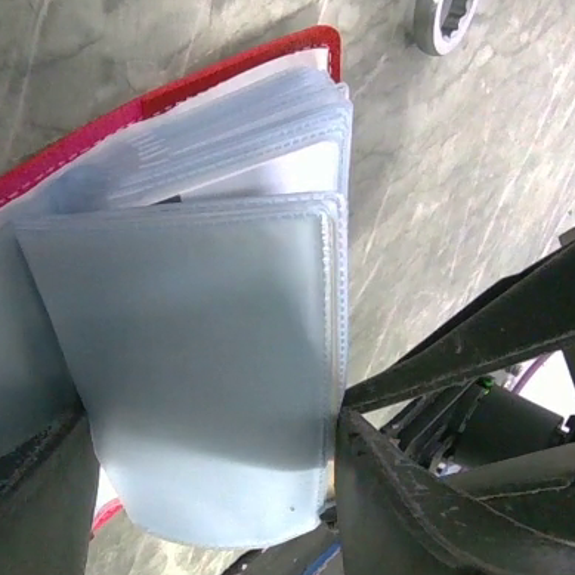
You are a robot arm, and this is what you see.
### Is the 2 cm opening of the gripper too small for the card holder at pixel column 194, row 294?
Yes

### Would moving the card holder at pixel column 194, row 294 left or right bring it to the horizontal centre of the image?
Right

